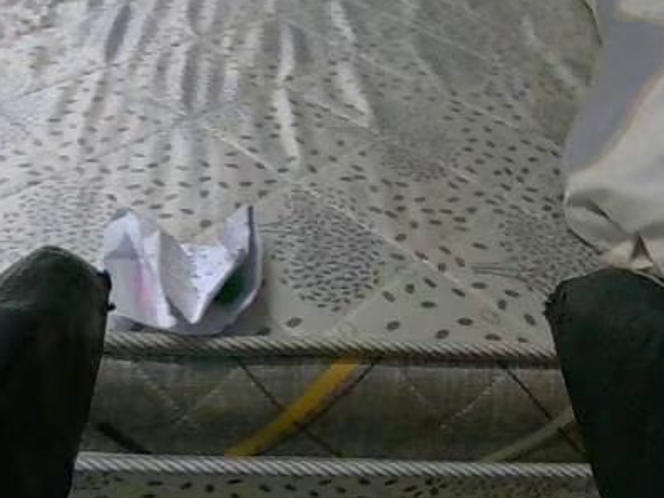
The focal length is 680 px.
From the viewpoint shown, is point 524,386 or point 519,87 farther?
point 519,87

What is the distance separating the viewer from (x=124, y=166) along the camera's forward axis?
0.429 metres

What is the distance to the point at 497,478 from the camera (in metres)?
0.374

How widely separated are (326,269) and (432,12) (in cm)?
40.5

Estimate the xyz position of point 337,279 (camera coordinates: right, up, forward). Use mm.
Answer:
(2, -17, 380)

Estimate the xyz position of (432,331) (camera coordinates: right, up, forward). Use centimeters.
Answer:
(5.2, -4.3, 36.3)

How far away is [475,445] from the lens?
14.49 inches

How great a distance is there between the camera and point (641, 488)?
82 mm

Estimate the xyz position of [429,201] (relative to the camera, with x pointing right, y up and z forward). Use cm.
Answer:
(6.1, 3.0, 44.7)

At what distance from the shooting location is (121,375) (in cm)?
32.4

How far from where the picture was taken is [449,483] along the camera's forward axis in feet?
1.240

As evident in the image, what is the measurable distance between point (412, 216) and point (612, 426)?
347 mm

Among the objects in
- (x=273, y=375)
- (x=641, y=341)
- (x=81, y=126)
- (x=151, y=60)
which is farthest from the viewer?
(x=151, y=60)

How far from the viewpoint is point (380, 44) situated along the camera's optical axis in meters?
0.619

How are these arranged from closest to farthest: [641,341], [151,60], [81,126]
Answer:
1. [641,341]
2. [81,126]
3. [151,60]

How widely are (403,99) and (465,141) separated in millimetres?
66

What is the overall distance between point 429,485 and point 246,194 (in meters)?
0.200

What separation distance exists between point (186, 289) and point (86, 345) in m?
0.253

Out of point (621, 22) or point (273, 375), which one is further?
point (621, 22)

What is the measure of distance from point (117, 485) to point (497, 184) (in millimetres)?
305

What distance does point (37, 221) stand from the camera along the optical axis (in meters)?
0.379

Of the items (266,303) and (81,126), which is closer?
(266,303)

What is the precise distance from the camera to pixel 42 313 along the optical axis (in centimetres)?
7.3
